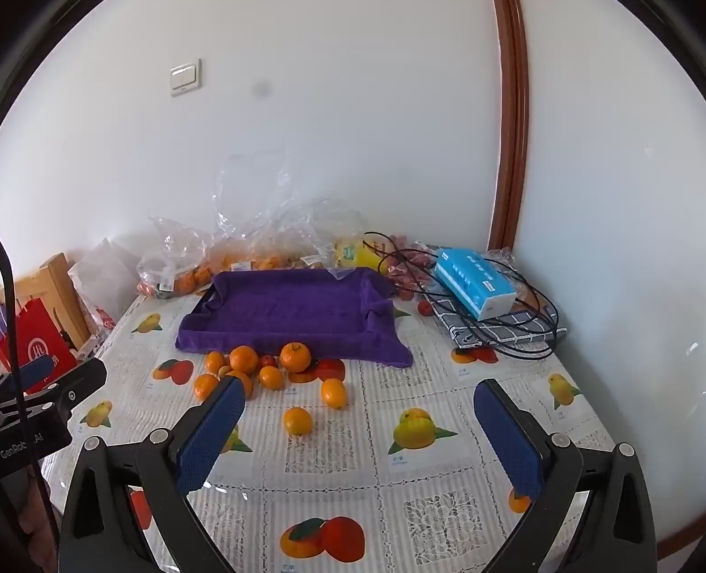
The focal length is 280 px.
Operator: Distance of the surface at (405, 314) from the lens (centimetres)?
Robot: Around 48.5 cm
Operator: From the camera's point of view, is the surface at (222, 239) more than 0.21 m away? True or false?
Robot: True
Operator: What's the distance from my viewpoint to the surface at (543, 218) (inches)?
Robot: Around 20.3 in
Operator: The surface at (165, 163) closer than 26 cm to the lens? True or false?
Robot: False
